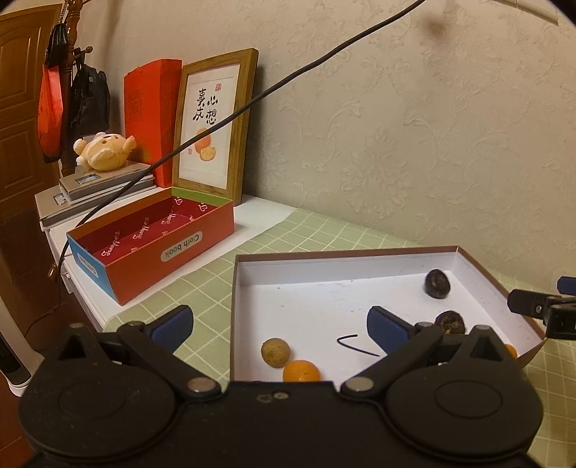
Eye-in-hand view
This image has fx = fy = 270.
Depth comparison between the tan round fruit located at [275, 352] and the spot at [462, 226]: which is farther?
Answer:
The spot at [462, 226].
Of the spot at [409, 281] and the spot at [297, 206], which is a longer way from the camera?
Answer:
The spot at [297, 206].
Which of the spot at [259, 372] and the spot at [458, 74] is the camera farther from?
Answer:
The spot at [458, 74].
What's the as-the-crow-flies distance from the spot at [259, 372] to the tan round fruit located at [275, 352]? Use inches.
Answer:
About 1.1 in.
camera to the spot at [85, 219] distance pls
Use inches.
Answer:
About 13.9 in.
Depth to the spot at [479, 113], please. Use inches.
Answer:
About 12.2 in.
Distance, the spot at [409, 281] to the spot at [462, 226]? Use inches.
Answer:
About 7.0 in.
